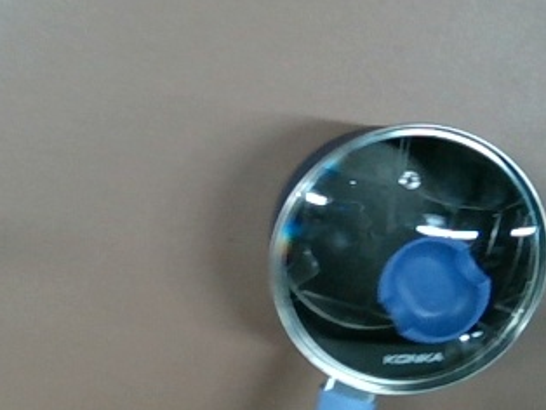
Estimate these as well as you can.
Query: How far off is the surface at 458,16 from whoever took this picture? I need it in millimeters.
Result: 470 mm
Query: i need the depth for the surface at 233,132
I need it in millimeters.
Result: 473 mm
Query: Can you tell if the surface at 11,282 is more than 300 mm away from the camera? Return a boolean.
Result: true
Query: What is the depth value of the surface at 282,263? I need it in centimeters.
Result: 40.8 cm
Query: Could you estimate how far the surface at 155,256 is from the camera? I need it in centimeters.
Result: 48.5 cm
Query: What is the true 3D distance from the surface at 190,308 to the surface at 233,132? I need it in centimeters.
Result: 13.3 cm
